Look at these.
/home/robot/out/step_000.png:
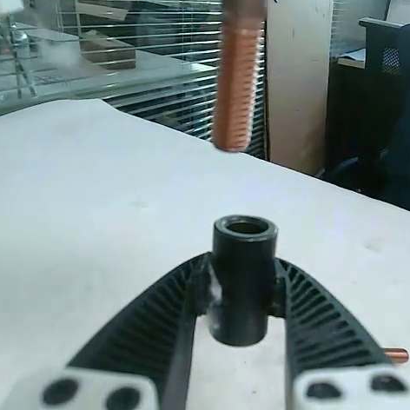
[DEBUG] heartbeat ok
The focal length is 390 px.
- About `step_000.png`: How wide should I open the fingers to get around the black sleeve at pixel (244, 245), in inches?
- 0.8 in
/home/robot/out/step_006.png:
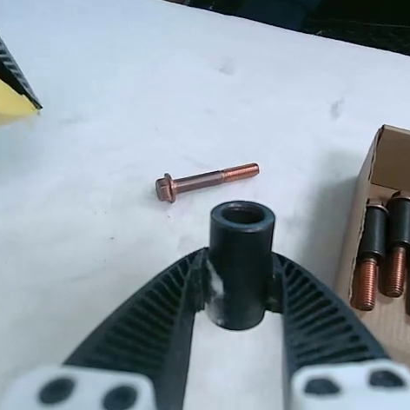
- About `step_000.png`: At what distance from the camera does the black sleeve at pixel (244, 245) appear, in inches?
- 4.4 in
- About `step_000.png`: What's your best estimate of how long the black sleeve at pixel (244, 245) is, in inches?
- 1.6 in
